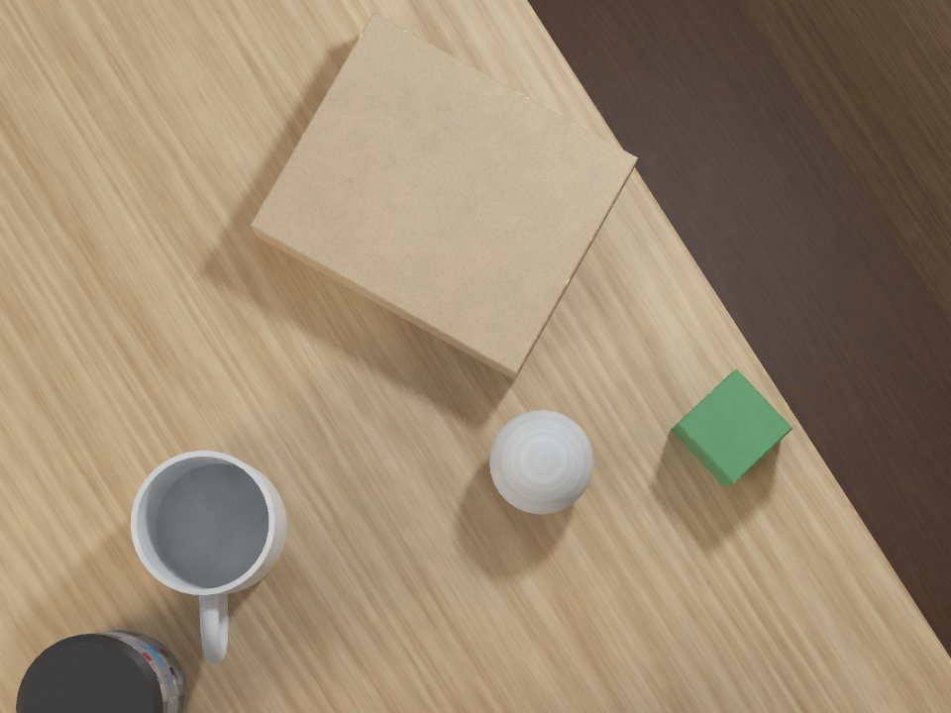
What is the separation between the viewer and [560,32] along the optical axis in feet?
6.541

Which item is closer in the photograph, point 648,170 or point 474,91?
point 474,91

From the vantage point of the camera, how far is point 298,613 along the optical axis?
1240 millimetres

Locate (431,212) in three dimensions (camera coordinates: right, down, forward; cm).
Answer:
(-2.4, -7.9, 122.2)

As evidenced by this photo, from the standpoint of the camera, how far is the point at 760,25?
1981 mm

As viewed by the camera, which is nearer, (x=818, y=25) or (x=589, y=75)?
(x=818, y=25)

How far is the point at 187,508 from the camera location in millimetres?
1241

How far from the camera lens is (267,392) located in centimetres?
125.2

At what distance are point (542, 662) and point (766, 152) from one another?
852 mm

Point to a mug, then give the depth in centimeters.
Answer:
[208, 533], 124.0 centimeters

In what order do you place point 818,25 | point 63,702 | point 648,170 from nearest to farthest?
point 63,702, point 818,25, point 648,170

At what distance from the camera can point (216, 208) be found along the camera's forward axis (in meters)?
1.263

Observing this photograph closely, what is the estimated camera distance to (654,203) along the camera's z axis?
126.3 cm

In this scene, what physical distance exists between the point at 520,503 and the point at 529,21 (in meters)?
0.278

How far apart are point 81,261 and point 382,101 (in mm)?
194

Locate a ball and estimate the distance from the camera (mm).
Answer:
(541,461), 1191 mm

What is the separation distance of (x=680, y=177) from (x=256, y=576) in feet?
2.897

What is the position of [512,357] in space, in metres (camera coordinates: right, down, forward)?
(0.020, 0.001, 1.214)

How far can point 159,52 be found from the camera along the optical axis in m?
1.272
